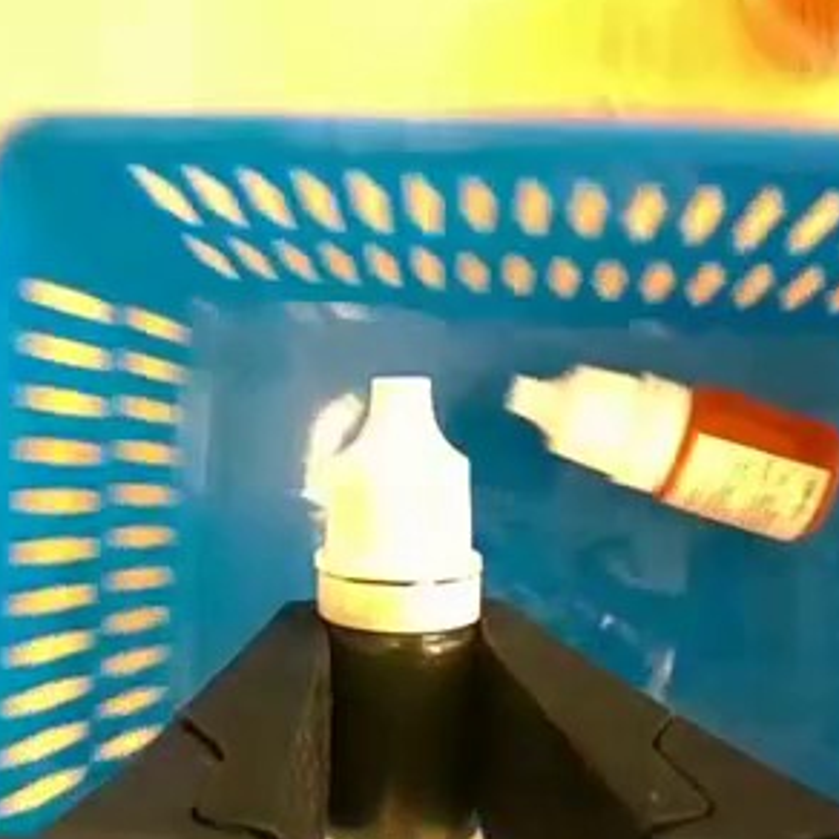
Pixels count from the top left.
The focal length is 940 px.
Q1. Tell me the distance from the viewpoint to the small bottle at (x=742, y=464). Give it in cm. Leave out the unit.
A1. 14.7

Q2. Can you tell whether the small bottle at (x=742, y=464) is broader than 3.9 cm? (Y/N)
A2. N

